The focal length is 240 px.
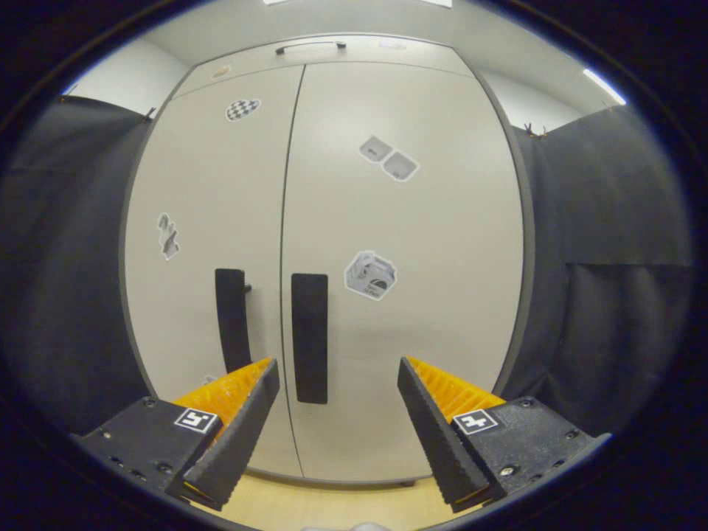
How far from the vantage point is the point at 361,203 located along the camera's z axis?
212mm

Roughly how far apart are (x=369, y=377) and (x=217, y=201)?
26.4cm

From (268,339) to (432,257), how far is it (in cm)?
18.7

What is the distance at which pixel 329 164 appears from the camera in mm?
212

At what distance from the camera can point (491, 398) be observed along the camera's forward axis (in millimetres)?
82

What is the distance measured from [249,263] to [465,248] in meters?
0.21

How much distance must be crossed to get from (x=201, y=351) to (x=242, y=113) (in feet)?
1.10

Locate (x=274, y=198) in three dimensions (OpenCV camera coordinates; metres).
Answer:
(-0.076, -0.075, 0.214)

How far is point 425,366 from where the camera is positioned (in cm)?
12.9

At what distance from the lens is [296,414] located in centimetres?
22.5

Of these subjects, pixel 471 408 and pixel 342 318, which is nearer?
pixel 471 408

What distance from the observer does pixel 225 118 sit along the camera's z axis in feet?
0.69

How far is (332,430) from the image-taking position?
226 mm

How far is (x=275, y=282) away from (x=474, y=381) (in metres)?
0.26

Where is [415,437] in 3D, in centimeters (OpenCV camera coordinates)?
(8.7, 25.4, 22.5)

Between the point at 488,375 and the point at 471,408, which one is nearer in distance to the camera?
the point at 471,408

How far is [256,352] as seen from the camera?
221 mm

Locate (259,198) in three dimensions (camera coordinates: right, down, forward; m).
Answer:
(-0.092, -0.077, 0.213)

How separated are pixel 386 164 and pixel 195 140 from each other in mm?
240

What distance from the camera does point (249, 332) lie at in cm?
21.9

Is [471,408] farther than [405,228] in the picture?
No
